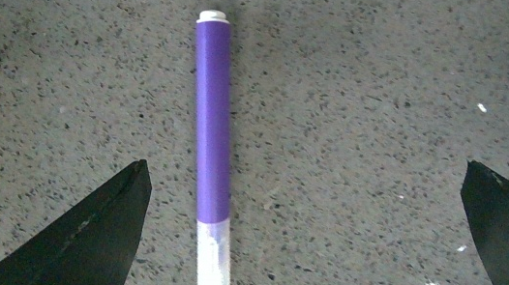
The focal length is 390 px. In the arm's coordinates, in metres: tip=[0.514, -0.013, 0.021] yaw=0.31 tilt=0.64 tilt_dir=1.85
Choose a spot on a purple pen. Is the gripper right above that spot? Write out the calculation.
Purple pen: at (212, 26)
Going straight down, the gripper lands at: (278, 160)
Gap right in the image ≈ -0.032 m
Gap up in the image ≈ 0.060 m
Image right, in the arm's axes = (cos(yaw), sin(yaw)) = (cos(0.31), sin(0.31)) = (0.952, 0.305)
Image up, in the arm's axes = (-sin(yaw), cos(yaw)) = (-0.305, 0.952)
Move = gap right * image right + gap up * image up = -0.032 * (0.952, 0.305) + 0.060 * (-0.305, 0.952) = (-0.049, 0.047) m
Goal = tip + move = (0.514, -0.013) + (-0.049, 0.047) = (0.465, 0.034) m
Distance to move = sqrt((-0.049)^2 + 0.047^2) = 0.068 m
Lined up (within 0.02 m)? 0.068 >= 0.02, so no
